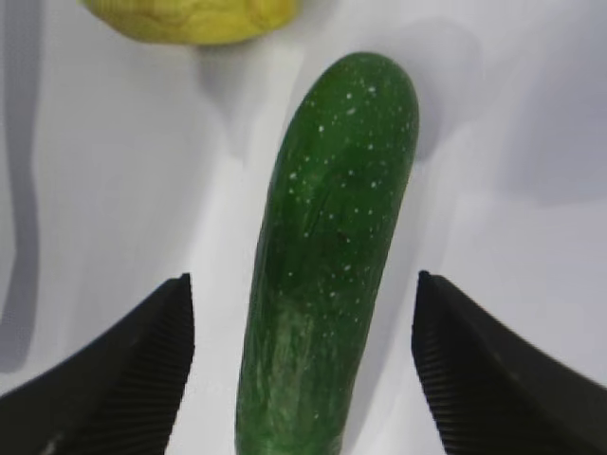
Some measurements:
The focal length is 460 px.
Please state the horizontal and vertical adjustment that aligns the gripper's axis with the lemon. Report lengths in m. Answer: 0.030 m left, then 0.068 m up
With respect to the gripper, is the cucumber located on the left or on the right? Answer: Right
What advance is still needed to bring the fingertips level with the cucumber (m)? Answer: About 0.025 m
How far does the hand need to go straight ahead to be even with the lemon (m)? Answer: About 0.044 m
